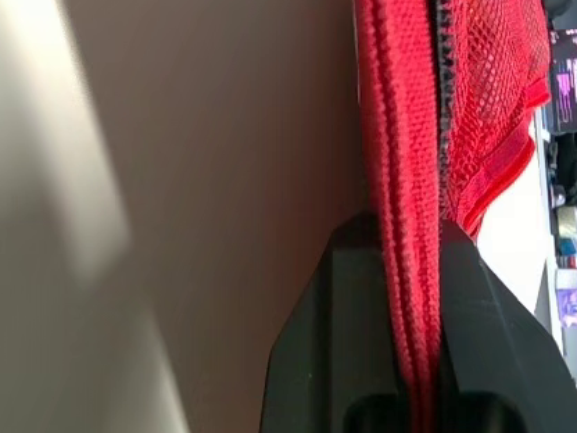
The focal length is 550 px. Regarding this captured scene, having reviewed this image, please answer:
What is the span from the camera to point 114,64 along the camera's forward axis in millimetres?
86

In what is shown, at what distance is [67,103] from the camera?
3.18 inches

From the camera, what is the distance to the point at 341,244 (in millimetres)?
70

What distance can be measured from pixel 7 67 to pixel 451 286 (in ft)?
0.21

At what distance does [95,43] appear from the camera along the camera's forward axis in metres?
0.08

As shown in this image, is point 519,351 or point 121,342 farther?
point 121,342

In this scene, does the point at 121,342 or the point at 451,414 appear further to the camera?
the point at 121,342

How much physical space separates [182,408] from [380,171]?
0.173 ft

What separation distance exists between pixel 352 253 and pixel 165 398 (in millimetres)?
41

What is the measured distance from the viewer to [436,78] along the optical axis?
6.1cm

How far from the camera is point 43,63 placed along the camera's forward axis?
78 mm

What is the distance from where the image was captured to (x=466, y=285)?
6.4cm

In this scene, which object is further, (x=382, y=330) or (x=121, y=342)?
(x=121, y=342)

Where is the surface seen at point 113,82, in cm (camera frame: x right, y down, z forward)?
(-2.7, -2.1, 8.6)

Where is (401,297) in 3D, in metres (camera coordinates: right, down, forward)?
(0.013, 0.009, 0.062)

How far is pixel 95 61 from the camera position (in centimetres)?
8.4

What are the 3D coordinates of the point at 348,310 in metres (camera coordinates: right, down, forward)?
(0.007, 0.011, 0.062)

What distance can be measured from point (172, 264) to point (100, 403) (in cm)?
2.2

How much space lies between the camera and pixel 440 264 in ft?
0.22

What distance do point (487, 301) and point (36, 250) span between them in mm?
59
